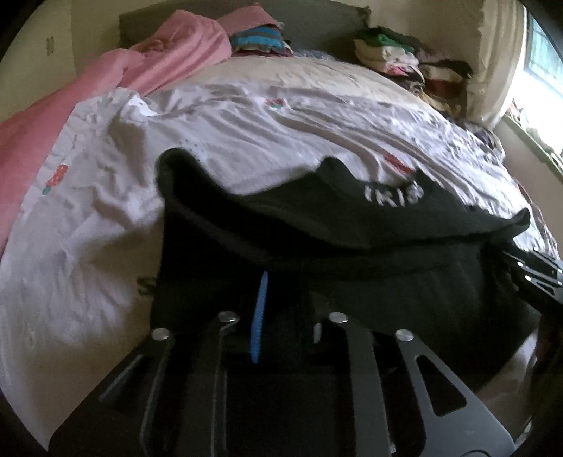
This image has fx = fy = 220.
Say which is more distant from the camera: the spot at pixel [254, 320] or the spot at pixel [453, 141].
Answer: The spot at pixel [453, 141]
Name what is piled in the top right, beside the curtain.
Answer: A stack of folded clothes
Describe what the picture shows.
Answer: A black garment is spread across a bed with a white patterned sheet, with gripper fingers in the foreground, pink fabric at the upper left and a pile of folded clothes near a curtained window.
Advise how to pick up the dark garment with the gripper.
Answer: Pinch an edge and lift gently.
